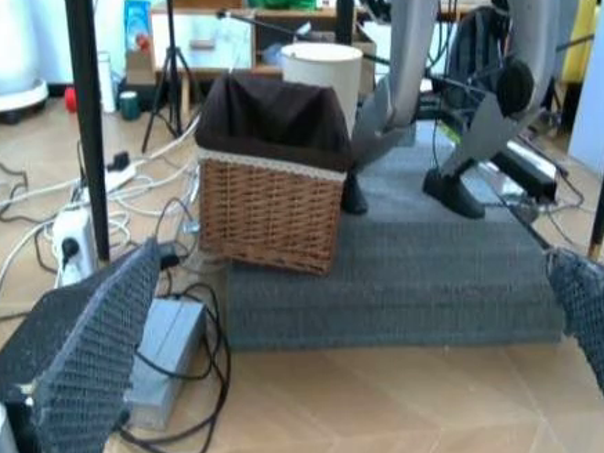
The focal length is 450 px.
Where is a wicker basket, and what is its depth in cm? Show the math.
Position in the image: (270, 210)
Opposite edges: (200, 201), (337, 223)
Size in the image = √((337 − 200)² + (223 − 201)²) = 139 px
Physical size ≈ 29.0 cm
Distance = focal length × physical size / size in the image = 450 × 29.0 / 139 = 93.9 cm
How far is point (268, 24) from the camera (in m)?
2.020
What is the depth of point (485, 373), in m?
0.959
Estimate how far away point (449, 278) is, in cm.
100.5
